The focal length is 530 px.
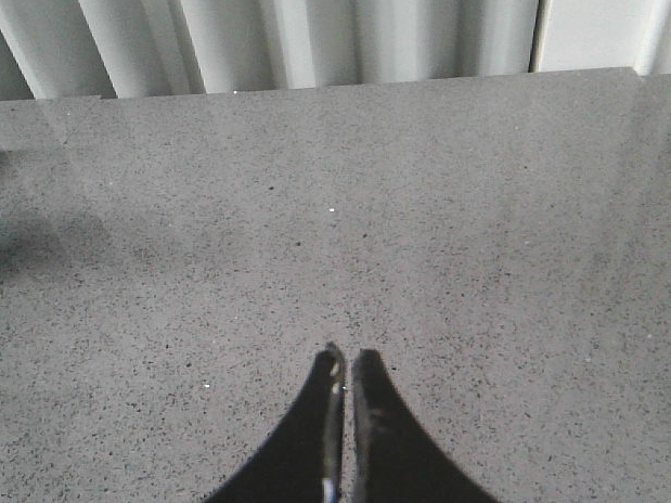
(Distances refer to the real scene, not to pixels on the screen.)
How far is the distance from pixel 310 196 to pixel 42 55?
45.2cm

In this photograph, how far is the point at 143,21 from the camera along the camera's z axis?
0.678m

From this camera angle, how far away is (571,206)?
1.558 ft

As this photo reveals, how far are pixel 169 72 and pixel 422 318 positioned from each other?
20.60 inches

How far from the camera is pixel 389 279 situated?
0.433 metres

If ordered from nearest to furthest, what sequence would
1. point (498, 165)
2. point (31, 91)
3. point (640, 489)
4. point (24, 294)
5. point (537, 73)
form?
1. point (640, 489)
2. point (24, 294)
3. point (498, 165)
4. point (537, 73)
5. point (31, 91)

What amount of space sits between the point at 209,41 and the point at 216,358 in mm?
444

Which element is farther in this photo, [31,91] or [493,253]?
[31,91]

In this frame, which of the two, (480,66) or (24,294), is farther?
(480,66)

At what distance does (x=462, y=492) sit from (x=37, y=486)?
0.357 metres

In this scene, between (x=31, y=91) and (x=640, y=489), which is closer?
(x=640, y=489)

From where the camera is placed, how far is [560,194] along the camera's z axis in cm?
48.7

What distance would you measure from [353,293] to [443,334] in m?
0.079

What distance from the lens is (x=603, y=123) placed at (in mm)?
562

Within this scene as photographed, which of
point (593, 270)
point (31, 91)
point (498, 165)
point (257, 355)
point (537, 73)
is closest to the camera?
point (257, 355)

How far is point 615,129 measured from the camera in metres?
0.552

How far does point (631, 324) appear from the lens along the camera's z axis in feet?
1.244

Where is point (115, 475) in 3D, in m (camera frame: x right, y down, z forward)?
(-0.137, 0.140, 0.339)

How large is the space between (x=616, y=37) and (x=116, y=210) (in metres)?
0.586

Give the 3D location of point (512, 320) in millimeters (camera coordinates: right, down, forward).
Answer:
(131, 51, 393)

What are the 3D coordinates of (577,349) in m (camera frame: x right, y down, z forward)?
(0.168, 0.068, 0.369)

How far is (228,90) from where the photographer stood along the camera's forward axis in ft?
2.345

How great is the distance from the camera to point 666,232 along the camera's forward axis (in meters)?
0.441
